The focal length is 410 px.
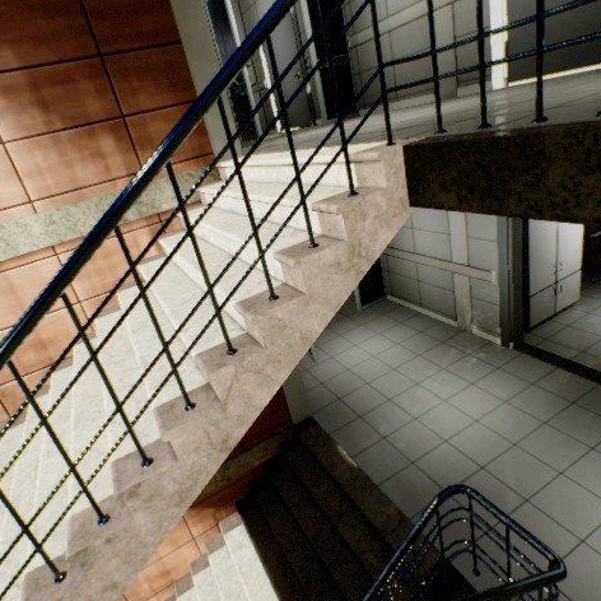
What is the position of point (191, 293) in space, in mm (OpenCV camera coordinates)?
(-769, -50, 2842)

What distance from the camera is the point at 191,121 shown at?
5.13 ft

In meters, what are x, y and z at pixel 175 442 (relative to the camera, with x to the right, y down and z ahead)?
(-0.57, 0.64, 1.82)

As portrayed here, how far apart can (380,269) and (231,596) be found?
581 centimetres

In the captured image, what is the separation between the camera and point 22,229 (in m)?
3.54

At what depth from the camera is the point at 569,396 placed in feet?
16.4

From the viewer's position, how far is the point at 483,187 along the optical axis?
166 centimetres

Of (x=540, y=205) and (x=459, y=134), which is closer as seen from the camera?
(x=540, y=205)

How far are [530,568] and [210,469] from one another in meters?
3.07

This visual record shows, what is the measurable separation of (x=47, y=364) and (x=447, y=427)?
14.7ft

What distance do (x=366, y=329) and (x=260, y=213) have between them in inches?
197

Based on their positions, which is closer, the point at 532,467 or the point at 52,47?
the point at 52,47

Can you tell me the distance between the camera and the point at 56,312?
152 inches

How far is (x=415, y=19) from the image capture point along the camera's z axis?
5.28 meters

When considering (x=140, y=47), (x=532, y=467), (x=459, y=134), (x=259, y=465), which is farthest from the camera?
(x=259, y=465)

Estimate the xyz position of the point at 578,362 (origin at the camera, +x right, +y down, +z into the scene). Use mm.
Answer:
(3671, 815, 5495)

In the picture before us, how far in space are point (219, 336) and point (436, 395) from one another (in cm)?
419

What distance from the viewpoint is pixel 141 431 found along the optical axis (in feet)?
6.97

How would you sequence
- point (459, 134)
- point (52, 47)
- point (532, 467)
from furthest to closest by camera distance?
point (532, 467) > point (52, 47) > point (459, 134)

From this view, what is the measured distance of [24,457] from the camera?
301cm

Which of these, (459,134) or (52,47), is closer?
(459,134)

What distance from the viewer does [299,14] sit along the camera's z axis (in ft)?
24.3

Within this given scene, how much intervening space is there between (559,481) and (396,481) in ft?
5.06
